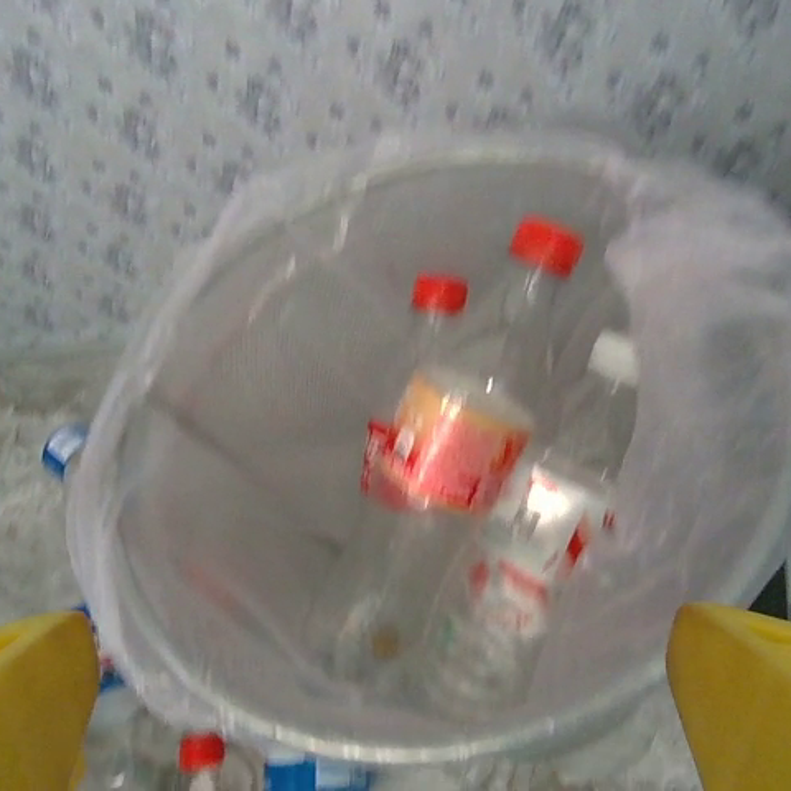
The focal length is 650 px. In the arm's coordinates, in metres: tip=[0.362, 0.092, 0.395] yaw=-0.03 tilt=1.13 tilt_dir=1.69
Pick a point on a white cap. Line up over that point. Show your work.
White cap: pixel (613, 361)
Spot straight below the gripper: (497, 750)
Gap right in the image ≈ 0.065 m
Gap up in the image ≈ 0.173 m
Image right, in the arm's axes = (cos(yaw), sin(yaw)) = (cos(-0.03), sin(-0.03)) = (1.000, -0.030)
Image up, in the arm's axes = (-sin(yaw), cos(yaw)) = (0.030, 1.000)
Move = gap right * image right + gap up * image up = 0.065 * (1.000, -0.030) + 0.173 * (0.030, 1.000) = (0.070, 0.171) m
Goal = tip + move = (0.362, 0.092) + (0.070, 0.171) = (0.432, 0.263) m
Distance to move = sqrt(0.070^2 + 0.171^2) = 0.185 m
Lined up to begin with (within 0.02 m)? 0.185 >= 0.02, so no
